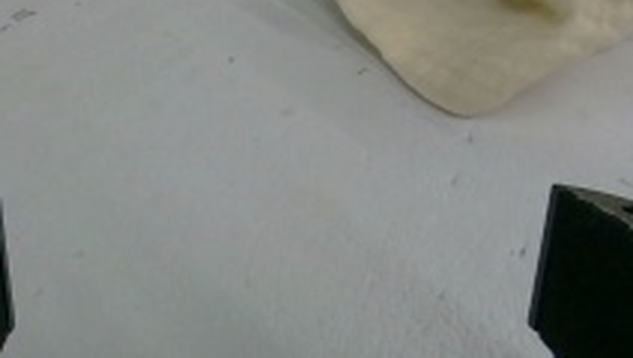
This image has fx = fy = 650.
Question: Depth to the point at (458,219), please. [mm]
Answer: Approx. 186 mm

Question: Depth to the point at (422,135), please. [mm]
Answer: Approx. 207 mm

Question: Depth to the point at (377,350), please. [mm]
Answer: Approx. 156 mm

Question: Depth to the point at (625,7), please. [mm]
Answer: Approx. 208 mm

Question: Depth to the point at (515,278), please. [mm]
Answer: Approx. 175 mm

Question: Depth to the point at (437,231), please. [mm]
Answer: Approx. 182 mm

